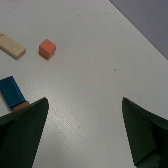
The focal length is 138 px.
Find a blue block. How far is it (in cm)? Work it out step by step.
Location: (11, 91)
Edge pixels: (3, 78), (18, 104)
Apparent size = sqrt((18 - 3)^2 + (104 - 78)^2) = 30 px
Real size ≈ 5.9 cm
Distance from the camera = focal length * real size / apparent size = 138 * 5.9 / 30 = 27.1 cm
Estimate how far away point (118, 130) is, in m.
0.343
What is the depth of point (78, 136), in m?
0.304
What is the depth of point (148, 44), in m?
0.501
